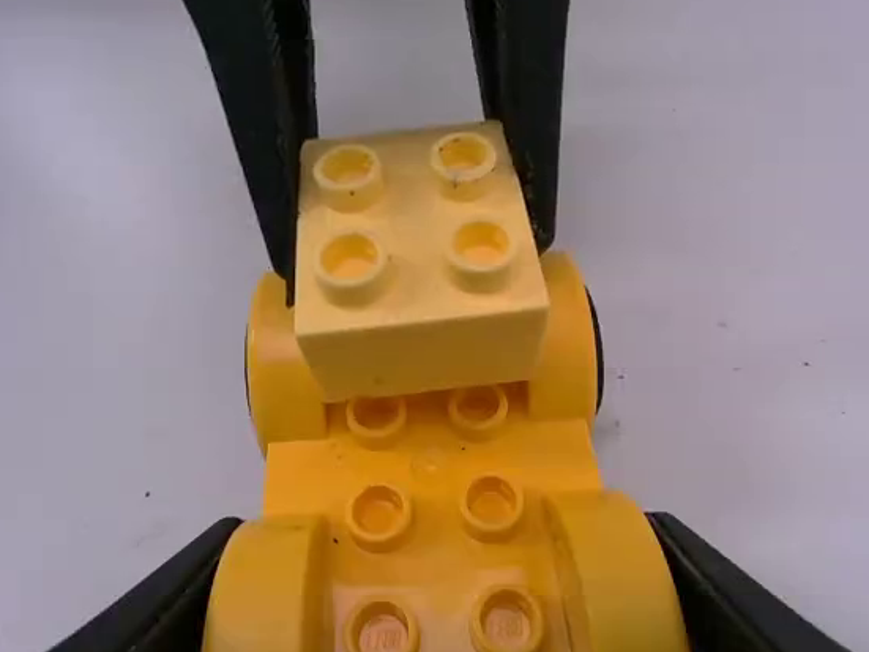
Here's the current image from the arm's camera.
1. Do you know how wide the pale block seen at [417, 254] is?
3.3 cm or so.
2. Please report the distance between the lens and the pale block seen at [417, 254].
8.5 cm.
